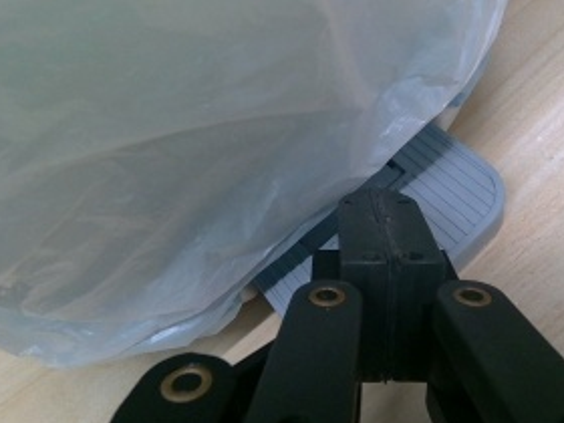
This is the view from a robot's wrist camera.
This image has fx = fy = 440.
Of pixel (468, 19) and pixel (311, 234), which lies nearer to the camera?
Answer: Pixel (468, 19) is the nearer one.
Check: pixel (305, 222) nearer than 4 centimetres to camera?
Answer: No.
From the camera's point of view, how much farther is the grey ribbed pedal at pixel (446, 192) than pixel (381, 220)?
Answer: The grey ribbed pedal at pixel (446, 192) is farther by 2.6 centimetres.
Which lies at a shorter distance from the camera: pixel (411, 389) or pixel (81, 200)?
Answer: Pixel (81, 200) is closer.
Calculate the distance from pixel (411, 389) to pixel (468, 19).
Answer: Around 8.6 centimetres, point to point.
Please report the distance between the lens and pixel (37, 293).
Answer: Somewhere near 9.5 centimetres.
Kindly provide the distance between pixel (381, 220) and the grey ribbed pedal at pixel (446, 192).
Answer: Approximately 3.6 centimetres.
